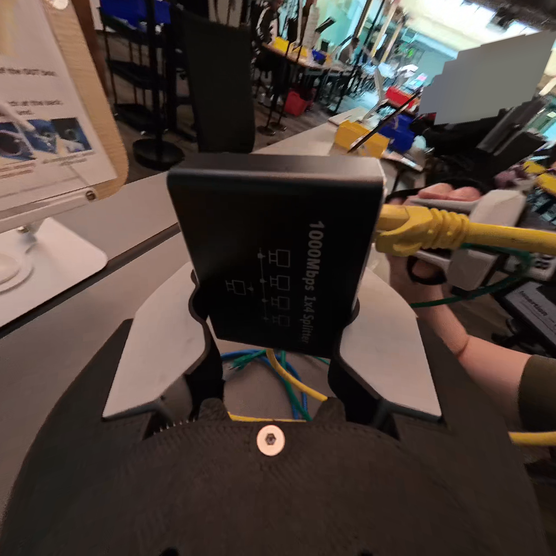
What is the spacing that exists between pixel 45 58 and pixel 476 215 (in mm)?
386

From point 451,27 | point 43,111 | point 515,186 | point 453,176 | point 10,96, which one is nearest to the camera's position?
point 515,186

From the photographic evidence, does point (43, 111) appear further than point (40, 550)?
Yes

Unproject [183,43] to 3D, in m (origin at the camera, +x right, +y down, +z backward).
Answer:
(-0.273, -0.676, -0.672)

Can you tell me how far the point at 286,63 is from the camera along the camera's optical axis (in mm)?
3235

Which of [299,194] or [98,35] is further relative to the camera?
[98,35]

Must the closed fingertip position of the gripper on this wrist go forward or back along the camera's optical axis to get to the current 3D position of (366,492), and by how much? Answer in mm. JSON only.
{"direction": "back", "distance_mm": 101}

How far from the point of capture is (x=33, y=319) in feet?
0.970

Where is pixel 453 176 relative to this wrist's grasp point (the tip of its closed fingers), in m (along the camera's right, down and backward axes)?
(1.287, -0.737, -1.571)

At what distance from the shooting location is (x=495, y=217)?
0.122 meters

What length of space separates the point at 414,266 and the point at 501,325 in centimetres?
249.5

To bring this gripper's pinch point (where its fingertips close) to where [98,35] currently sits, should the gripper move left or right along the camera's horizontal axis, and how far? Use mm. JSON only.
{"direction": "left", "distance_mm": 2459}

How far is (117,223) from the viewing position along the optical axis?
0.439 metres

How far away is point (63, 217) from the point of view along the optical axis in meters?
0.410

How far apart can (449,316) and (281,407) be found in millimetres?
298

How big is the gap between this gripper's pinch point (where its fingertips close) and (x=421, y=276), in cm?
13.0

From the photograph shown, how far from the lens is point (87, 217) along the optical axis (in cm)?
42.5

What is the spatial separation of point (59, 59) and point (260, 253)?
1.107 feet

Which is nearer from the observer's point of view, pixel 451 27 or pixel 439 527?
pixel 439 527

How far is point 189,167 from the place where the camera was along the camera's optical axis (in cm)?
6.7

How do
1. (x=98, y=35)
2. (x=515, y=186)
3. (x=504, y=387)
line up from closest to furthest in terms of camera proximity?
(x=515, y=186) → (x=504, y=387) → (x=98, y=35)

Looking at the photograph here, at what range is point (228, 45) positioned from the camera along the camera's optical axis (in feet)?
2.721

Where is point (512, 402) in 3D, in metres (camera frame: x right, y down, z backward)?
(0.325, 0.172, -0.324)

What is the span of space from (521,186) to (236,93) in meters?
1.098

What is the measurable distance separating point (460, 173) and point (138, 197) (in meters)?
2.062

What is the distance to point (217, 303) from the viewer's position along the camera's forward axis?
0.098 metres

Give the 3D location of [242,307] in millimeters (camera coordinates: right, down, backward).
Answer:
(-15, 12, -96)
